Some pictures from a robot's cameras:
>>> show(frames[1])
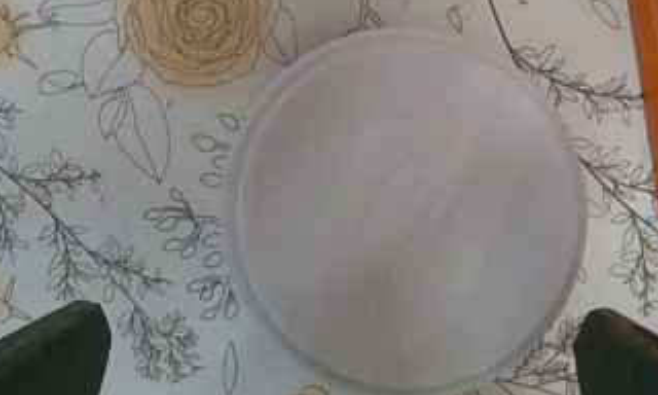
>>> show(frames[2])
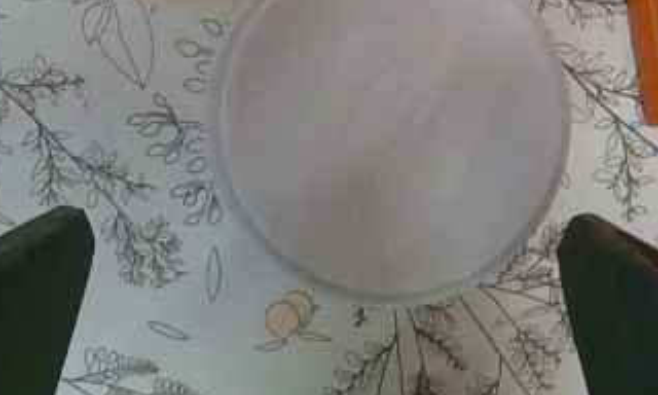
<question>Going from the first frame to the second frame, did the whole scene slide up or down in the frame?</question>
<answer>Up.</answer>
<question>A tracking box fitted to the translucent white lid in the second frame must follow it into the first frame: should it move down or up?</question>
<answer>Down.</answer>
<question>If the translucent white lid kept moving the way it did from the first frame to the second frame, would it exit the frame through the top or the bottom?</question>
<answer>The top.</answer>
